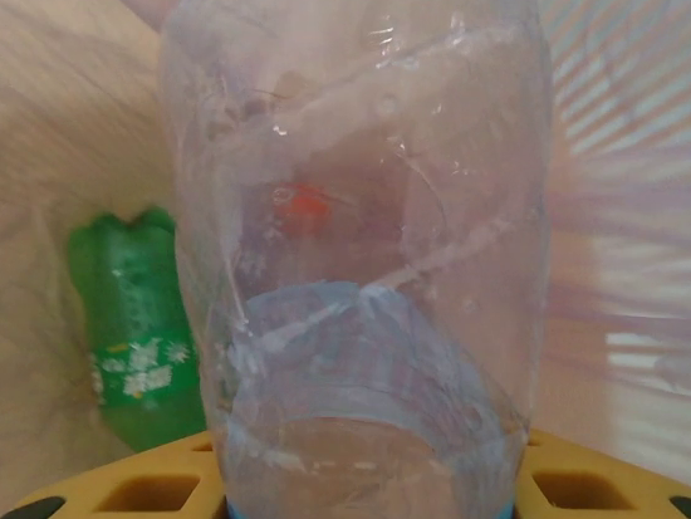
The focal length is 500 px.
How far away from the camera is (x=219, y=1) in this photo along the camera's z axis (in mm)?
139

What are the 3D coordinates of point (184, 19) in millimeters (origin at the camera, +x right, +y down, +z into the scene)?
(-46, -68, 141)

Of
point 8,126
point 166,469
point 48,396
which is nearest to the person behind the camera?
point 166,469

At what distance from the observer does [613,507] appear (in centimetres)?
6.4

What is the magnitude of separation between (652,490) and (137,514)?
6.6cm

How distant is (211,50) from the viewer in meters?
0.140

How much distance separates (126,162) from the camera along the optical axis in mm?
257

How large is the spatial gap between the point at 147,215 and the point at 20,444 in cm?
12.4

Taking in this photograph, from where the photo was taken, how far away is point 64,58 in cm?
18.7

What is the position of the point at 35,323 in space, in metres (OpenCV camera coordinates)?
(-0.151, 0.031, 0.244)

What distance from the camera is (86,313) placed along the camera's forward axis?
26.1cm

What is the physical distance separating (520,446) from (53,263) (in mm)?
254

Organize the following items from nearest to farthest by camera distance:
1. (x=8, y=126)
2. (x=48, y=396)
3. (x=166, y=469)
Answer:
(x=166, y=469) → (x=8, y=126) → (x=48, y=396)

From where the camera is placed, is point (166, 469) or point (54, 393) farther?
point (54, 393)

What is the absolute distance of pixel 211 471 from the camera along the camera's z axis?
0.232 feet

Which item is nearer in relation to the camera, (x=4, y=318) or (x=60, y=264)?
(x=4, y=318)

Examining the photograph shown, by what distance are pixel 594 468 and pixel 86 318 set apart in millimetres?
258

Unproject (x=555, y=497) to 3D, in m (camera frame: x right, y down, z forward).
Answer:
(0.031, 0.035, 0.071)

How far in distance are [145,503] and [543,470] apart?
58 mm

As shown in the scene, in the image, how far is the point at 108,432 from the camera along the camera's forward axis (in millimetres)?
277

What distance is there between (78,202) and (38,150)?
0.041 meters

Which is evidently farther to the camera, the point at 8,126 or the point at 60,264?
the point at 60,264

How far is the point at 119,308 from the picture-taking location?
0.253 meters
